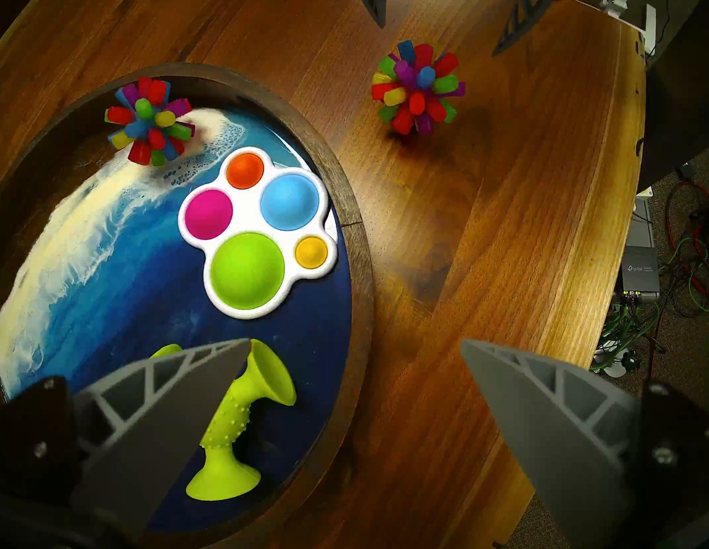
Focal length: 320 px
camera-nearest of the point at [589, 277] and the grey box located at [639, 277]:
the point at [589, 277]
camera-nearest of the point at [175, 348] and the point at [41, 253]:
the point at [175, 348]
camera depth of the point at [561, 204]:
10 in
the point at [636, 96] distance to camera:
10 in
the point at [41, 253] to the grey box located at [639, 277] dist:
39 in
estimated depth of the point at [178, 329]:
10 in
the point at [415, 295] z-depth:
10 in
